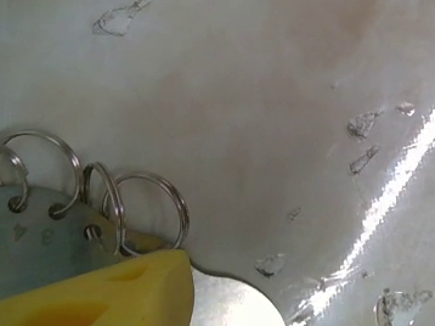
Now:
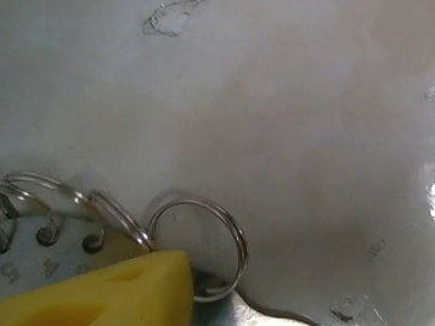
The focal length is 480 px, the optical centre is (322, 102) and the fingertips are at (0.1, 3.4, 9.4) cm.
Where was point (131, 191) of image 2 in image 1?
[83, 164]
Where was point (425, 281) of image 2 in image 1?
[335, 241]
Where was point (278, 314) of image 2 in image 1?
[217, 274]
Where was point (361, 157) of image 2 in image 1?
[280, 137]
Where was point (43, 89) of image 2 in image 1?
[6, 78]
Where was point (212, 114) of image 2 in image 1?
[153, 101]
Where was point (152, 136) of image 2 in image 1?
[103, 119]
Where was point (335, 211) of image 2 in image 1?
[259, 182]
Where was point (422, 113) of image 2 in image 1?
[330, 101]
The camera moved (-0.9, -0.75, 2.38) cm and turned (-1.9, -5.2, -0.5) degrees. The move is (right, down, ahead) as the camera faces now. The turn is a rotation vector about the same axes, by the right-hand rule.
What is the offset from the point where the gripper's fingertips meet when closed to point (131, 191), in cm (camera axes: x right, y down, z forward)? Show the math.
In image 1: (83, 164)
Lens distortion: small
With the camera's turn undone = (83, 164) rotated by (1.9, 5.2, 0.5) degrees = (135, 144)
Parallax in y = 144 - 191 = -47 px
Pixels from centre = 144 - 102 = 42 px
Depth = (focal length × move down - pixels from centre × move ahead) / parallax = (480 × (-0.75) - 42 × 2.38) / (-47) = (-360 - 99.96) / (-47) = -459.96 / (-47) = 9.8 cm
Right of the camera = (x - centre x) × depth / focal length = (131 - 322) × 9.8 / 480 = -3.9 cm
Down from the camera = (y - centre y) × depth / focal length = (191 - 102) × 9.8 / 480 = 1.8 cm
From the fingertips = (right, down, depth) - fingertips = (-3.9, 1.8, 9.8) - (0.1, 3.4, 9.4) = (-4.0, -1.6, 0.4) cm
Between the fingers? maybe
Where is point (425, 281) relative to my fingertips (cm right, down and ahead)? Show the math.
In image 1: (335, 241)
Lens distortion: small
With the camera's turn undone = (335, 241) rotated by (1.9, 5.2, 0.5) degrees = (377, 225)
Parallax in y = 225 - 281 = -56 px
Pixels from centre = 225 - 102 = 123 px
Depth = (focal length × move down - pixels from centre × move ahead) / parallax = (480 × (-0.75) - 123 × 2.38) / (-56) = (-360 - 292.74) / (-56) = -652.74 / (-56) = 11.7 cm
Right of the camera = (x - centre x) × depth / focal length = (425 - 322) × 11.7 / 480 = 2.5 cm
Down from the camera = (y - centre y) × depth / focal length = (281 - 102) × 11.7 / 480 = 4.4 cm
From the fingertips = (right, down, depth) - fingertips = (2.5, 4.4, 11.7) - (0.1, 3.4, 9.4) = (2.4, 1.0, 2.3) cm
Between the fingers? no
